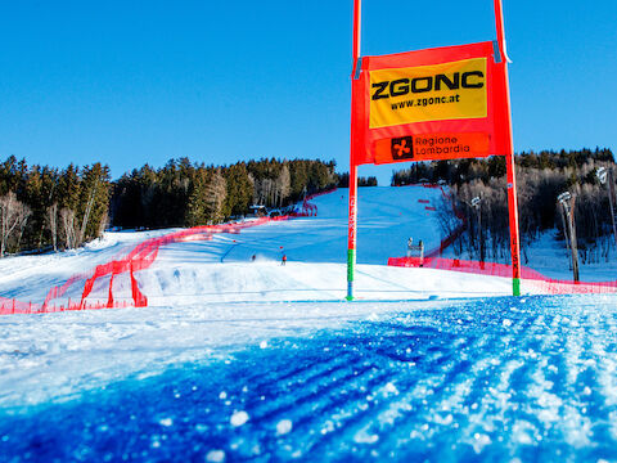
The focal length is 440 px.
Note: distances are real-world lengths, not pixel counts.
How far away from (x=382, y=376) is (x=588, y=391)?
40.5 inches

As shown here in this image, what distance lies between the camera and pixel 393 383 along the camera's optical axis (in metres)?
2.31

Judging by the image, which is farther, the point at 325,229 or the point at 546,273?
the point at 325,229

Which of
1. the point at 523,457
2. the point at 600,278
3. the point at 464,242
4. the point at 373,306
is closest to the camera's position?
the point at 523,457

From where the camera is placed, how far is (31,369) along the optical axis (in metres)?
2.79

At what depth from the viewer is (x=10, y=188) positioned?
6039 centimetres

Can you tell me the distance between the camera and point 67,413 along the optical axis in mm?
2015

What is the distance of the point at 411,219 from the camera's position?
6093 cm

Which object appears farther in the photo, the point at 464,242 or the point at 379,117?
the point at 464,242

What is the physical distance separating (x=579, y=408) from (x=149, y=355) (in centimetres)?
257

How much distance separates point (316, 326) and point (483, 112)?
7.58 m

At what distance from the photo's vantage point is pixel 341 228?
5309cm

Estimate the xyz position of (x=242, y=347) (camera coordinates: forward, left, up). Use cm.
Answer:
(324, 48, -85)

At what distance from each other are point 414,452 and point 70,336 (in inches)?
131

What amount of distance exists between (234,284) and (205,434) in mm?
15294

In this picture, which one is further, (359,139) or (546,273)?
(546,273)

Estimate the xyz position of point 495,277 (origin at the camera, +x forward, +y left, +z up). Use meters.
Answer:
(20.79, -9.19, -2.24)

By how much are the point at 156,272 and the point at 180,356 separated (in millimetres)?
17087

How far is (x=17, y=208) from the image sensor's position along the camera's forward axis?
52436 mm

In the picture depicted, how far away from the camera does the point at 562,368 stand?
2.41 meters

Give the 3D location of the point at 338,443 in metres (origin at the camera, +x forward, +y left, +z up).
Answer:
(1.64, -0.12, -0.80)

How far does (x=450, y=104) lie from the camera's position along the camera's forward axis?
32.0 ft

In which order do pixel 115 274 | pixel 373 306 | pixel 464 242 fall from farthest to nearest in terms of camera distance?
1. pixel 464 242
2. pixel 115 274
3. pixel 373 306
